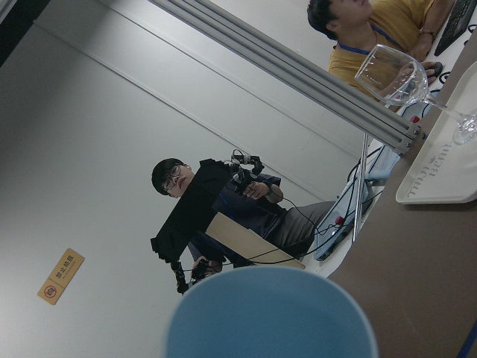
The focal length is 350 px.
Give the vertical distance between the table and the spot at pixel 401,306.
0.000 meters

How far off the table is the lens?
0.267 meters

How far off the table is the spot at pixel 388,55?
0.176 meters

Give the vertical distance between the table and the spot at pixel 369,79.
0.179 meters

